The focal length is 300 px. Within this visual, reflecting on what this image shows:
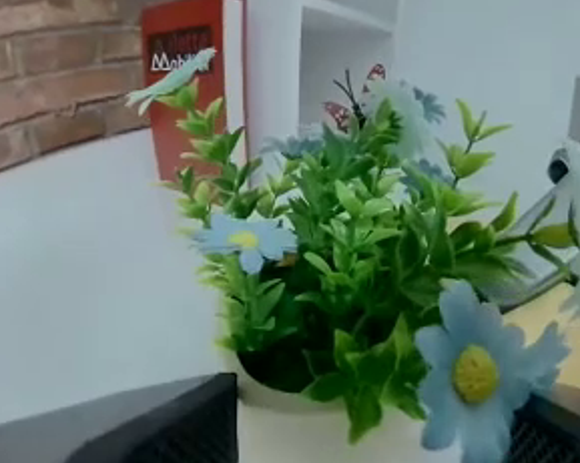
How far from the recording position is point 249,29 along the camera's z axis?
1.147 feet

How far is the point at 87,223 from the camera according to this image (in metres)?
0.34

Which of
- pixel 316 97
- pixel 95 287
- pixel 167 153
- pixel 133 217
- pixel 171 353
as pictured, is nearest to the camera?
pixel 171 353

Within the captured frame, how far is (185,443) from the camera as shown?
0.202 feet

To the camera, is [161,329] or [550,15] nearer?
[161,329]

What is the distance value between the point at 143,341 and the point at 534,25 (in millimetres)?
662

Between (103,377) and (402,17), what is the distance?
2.150 feet

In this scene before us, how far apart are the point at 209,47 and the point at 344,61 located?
1.138 ft

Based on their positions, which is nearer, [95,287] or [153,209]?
[95,287]

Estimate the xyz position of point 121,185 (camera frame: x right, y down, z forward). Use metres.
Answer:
(-0.229, -0.061, 0.400)

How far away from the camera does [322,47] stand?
0.57 m

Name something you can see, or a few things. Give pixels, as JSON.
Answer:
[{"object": "white flower pot", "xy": [316, 445]}]

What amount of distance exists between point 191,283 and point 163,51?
0.29 meters

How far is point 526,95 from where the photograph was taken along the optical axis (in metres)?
0.39

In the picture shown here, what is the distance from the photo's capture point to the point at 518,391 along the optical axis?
0.05 meters

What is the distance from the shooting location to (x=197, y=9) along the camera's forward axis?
293 millimetres

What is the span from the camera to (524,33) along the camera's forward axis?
0.35 meters

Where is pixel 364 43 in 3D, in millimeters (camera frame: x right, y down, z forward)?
(128, -364, 512)
